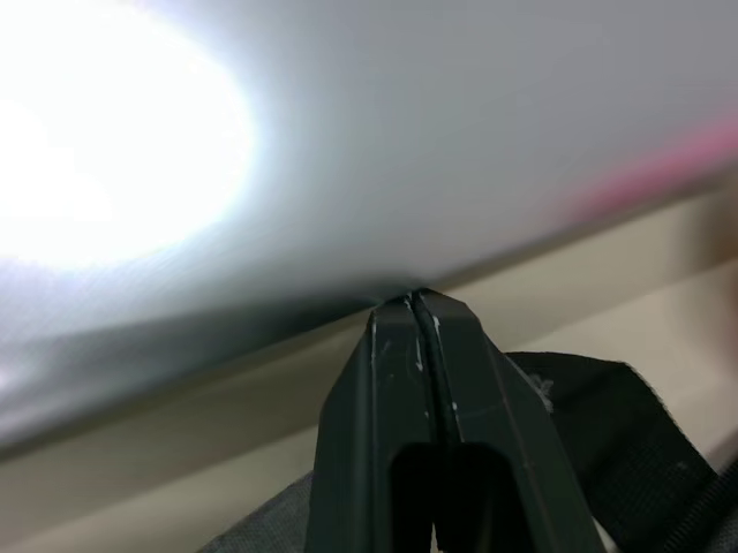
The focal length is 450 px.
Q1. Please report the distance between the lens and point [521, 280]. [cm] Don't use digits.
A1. Eleven centimetres

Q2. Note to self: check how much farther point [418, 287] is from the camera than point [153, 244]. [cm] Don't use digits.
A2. Two centimetres

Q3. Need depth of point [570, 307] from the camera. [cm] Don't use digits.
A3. Twelve centimetres

